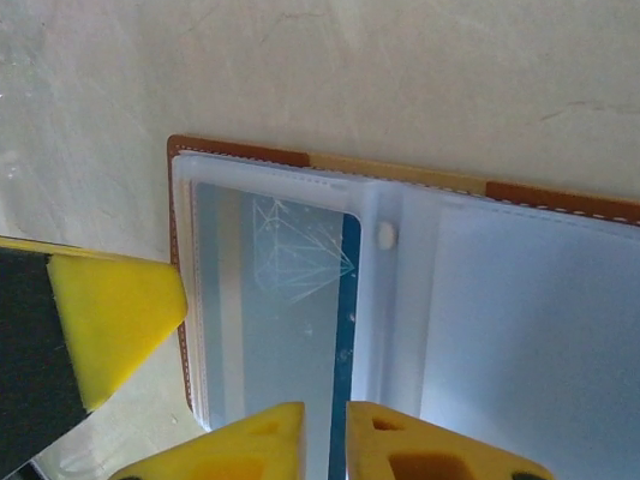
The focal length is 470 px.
Operator: What's the camera's distance to pixel (526, 328)?
1: 47 mm
2: 169 mm
3: 89 mm
4: 25 mm
Robot: 3
Operator: closer one? pixel (344, 291) / pixel (4, 136)
1: pixel (4, 136)
2: pixel (344, 291)
Robot: 2
Operator: What depth does the camera see pixel (90, 113) at?
1: 275 mm
2: 79 mm
3: 182 mm
4: 120 mm
Robot: 3
Operator: Which has the lower depth value, pixel (91, 225) or pixel (84, 268)?
1: pixel (91, 225)
2: pixel (84, 268)
Robot: 2
